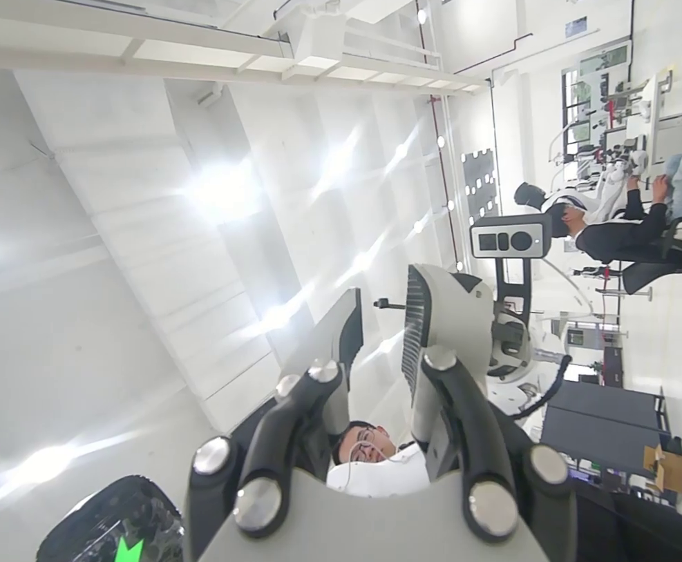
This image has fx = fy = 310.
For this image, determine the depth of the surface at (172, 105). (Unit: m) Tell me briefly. About 5.54 meters.
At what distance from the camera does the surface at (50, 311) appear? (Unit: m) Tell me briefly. The camera is 5.08 meters from the surface at (50, 311).
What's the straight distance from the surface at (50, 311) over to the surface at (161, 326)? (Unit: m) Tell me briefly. roughly 1.38 meters
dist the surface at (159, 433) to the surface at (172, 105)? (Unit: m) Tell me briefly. Estimated: 5.46 meters.
